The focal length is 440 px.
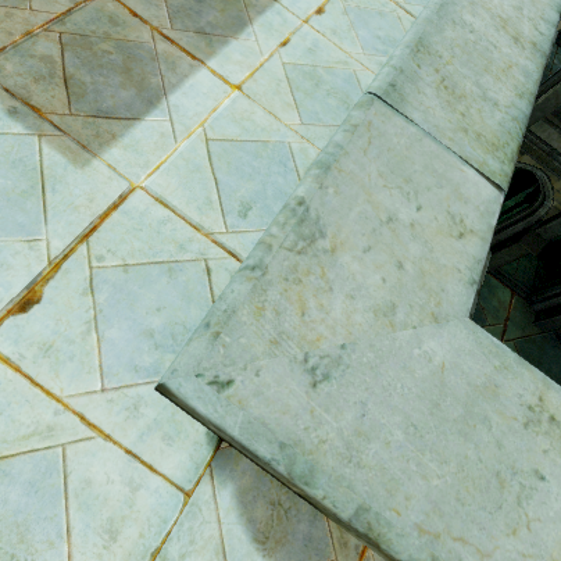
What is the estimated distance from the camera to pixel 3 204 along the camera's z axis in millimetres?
1795

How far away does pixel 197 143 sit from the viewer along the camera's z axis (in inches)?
89.3

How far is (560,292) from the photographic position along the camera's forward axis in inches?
633

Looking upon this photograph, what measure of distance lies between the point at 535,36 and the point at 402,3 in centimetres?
115

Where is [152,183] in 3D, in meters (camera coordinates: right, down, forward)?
(-0.63, -0.48, 2.09)

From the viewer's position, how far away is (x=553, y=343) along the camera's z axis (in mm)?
16862

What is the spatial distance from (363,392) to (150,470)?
0.86m

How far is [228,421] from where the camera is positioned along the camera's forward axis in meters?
1.32

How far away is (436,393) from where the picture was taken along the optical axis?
161 centimetres

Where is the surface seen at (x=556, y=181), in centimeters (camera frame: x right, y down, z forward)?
(765, -283, 1261)

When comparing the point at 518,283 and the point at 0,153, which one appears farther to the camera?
the point at 518,283

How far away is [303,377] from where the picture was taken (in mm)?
1441

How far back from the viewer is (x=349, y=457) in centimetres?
142

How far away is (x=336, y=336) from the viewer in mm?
1533

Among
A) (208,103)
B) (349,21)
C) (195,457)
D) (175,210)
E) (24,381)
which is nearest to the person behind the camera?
(24,381)

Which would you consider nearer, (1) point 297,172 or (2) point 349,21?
(1) point 297,172

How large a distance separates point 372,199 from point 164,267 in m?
0.96

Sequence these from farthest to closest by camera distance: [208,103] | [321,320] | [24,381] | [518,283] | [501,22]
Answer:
1. [518,283]
2. [501,22]
3. [208,103]
4. [24,381]
5. [321,320]

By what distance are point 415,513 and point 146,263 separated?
1.36 metres

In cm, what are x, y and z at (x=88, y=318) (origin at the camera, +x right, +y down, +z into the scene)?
(-79, 15, 181)

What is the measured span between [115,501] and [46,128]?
162 centimetres

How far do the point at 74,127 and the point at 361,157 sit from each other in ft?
4.57

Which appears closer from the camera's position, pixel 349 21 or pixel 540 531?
pixel 540 531
